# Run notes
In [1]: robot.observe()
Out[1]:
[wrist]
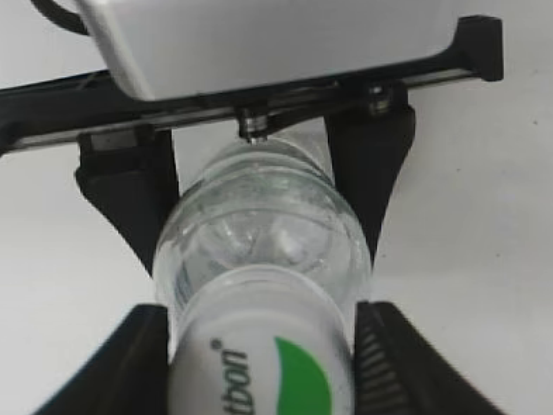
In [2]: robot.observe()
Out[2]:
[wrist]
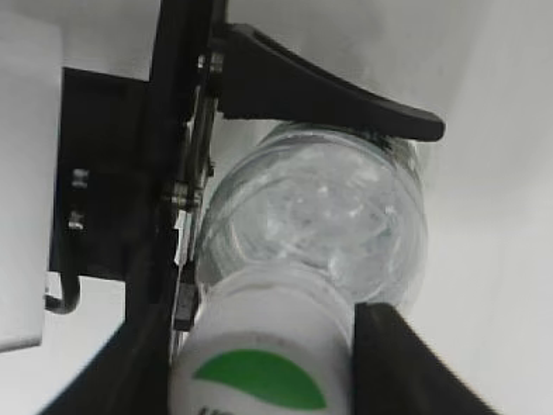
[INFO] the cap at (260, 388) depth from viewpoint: 114 mm.
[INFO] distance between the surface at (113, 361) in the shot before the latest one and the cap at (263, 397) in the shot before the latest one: 29 mm.
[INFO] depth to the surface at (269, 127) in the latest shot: 277 mm.
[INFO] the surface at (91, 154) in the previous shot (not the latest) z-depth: 211 mm.
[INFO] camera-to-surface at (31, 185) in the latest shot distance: 141 mm.
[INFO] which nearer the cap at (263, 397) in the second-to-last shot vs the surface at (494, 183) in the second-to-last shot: The cap at (263, 397) in the second-to-last shot.
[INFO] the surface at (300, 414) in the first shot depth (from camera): 113 mm.
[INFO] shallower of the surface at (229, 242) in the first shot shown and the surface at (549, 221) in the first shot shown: The surface at (229, 242) in the first shot shown.
